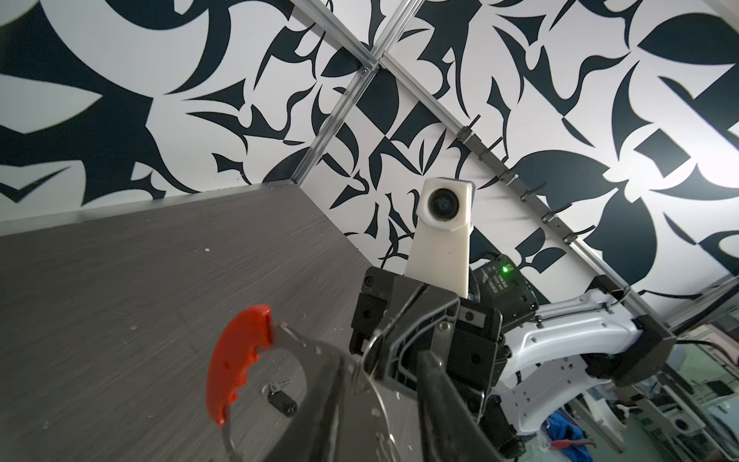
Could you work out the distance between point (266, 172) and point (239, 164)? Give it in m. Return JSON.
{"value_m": 0.119}

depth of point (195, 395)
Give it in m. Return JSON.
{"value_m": 0.323}

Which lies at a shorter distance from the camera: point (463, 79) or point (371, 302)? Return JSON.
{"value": "point (371, 302)"}

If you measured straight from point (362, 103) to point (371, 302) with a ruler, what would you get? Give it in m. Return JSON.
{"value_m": 0.715}

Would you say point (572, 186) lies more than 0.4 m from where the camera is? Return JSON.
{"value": true}

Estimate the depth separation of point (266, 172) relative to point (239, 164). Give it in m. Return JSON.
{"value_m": 0.118}

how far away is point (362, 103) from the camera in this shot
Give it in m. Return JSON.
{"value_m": 0.790}

